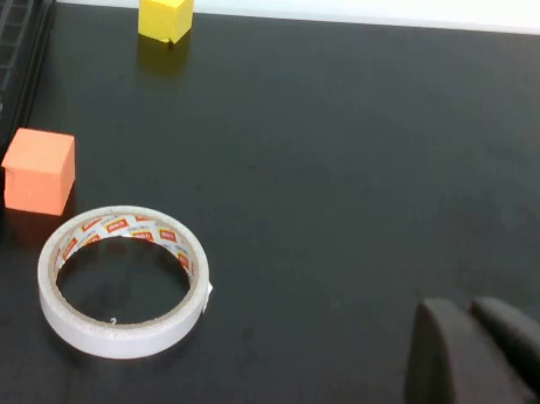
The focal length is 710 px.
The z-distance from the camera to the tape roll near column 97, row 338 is 36 cm.
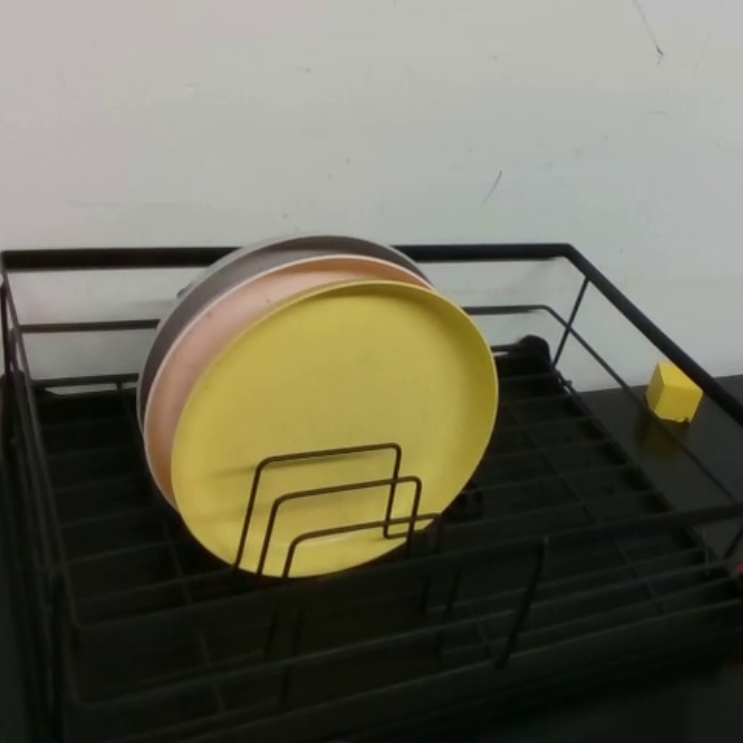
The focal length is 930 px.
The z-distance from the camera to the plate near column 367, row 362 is 57 cm.
